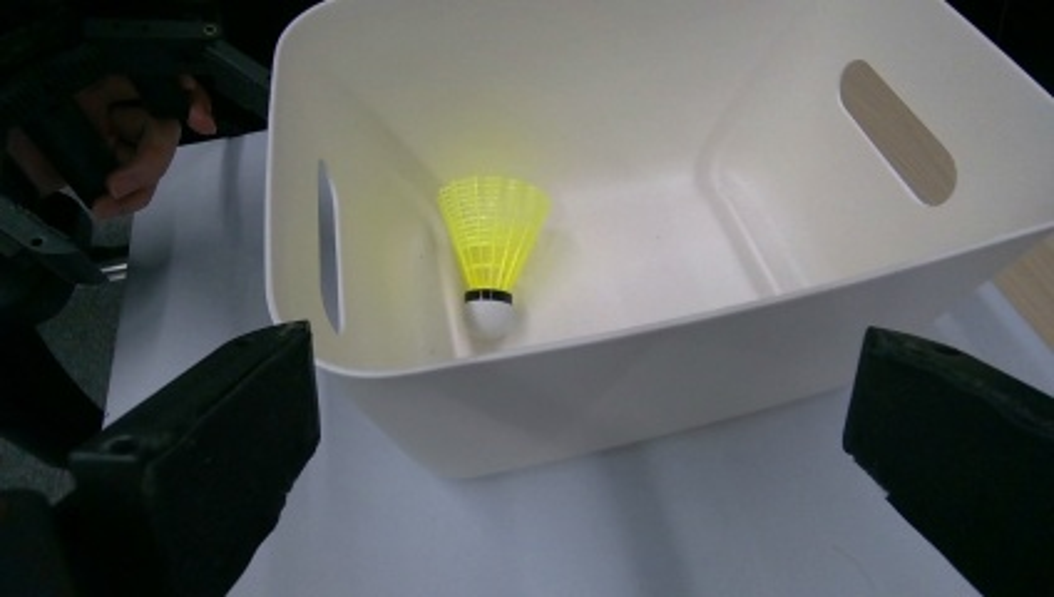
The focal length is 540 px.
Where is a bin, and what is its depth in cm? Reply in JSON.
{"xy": [645, 337], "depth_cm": 14.3}
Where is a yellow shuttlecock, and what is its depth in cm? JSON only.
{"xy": [493, 235], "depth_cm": 28.8}
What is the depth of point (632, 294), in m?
0.313
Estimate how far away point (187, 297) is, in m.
0.326
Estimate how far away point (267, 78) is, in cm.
22.2
